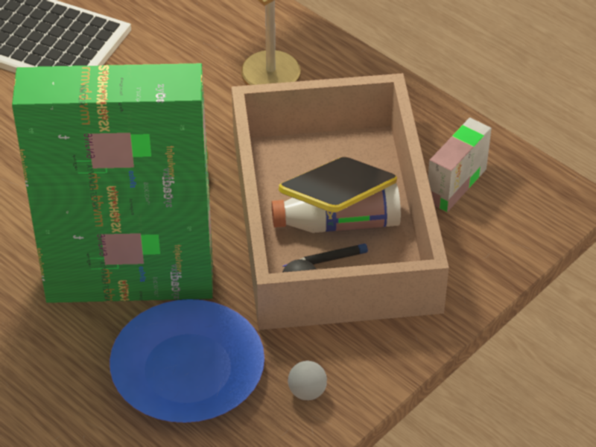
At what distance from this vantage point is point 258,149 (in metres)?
1.916

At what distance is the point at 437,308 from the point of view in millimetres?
1746

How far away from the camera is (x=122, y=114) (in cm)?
155.8

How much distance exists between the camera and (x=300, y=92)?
188.4cm

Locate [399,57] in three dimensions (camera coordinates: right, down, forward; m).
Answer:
(0.211, -0.344, 3.394)

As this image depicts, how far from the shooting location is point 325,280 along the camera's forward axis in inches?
66.57

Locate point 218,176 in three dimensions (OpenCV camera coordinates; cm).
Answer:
(-9.2, -5.5, 189.1)

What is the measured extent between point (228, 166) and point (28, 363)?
35.1 centimetres

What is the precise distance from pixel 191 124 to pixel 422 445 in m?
1.298

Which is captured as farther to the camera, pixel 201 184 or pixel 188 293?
pixel 188 293

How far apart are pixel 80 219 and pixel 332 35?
52.7 centimetres

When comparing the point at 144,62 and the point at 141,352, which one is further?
the point at 144,62

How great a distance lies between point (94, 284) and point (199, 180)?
19.6 centimetres

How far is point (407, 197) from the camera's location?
73.28 inches

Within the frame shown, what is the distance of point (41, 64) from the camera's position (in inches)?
78.51

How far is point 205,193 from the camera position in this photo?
5.391ft

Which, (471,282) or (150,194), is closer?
(150,194)

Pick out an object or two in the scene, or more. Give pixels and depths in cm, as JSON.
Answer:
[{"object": "pen", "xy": [336, 254], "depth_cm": 179.4}, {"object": "ball", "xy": [307, 380], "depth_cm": 164.9}]
